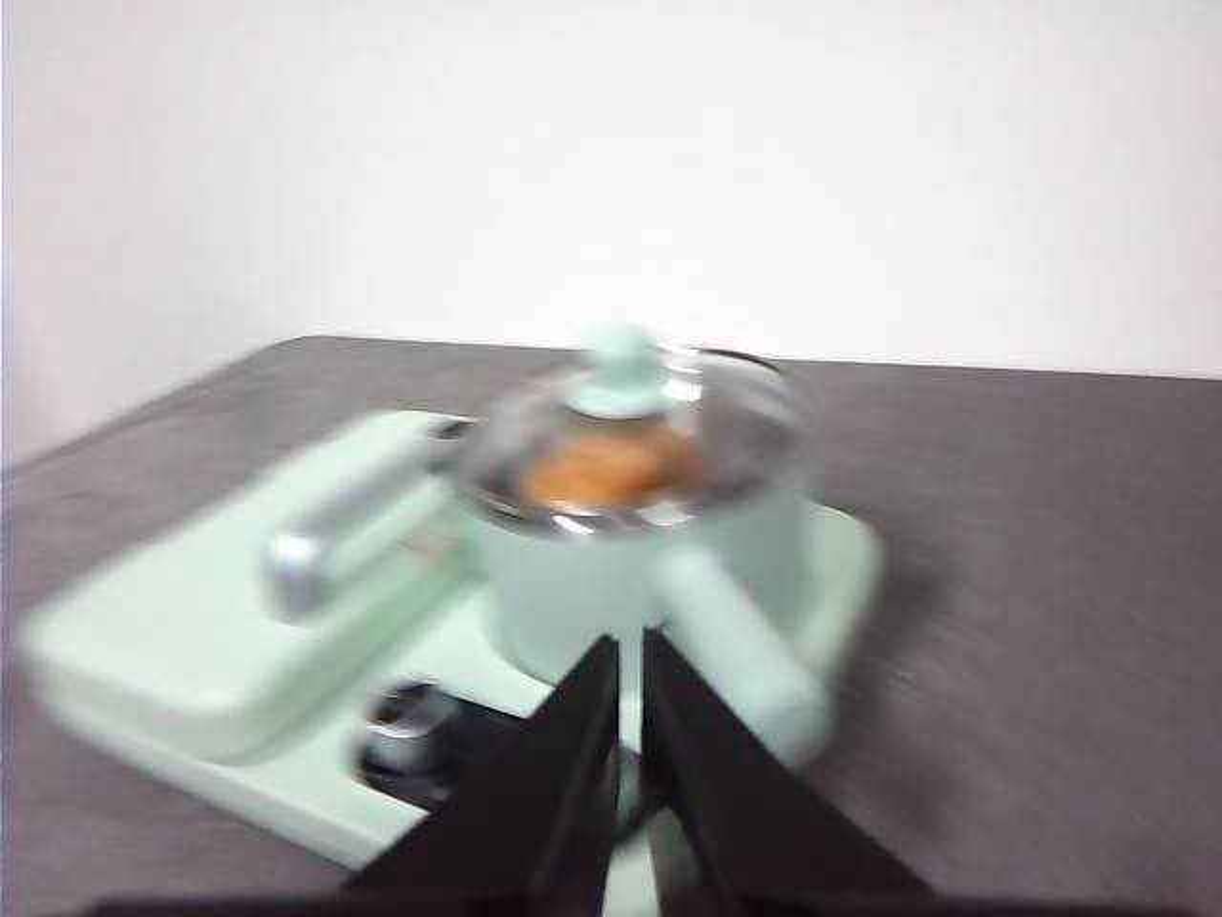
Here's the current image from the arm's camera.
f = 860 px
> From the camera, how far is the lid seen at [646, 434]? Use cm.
37.3 centimetres
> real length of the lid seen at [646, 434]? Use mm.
150 millimetres
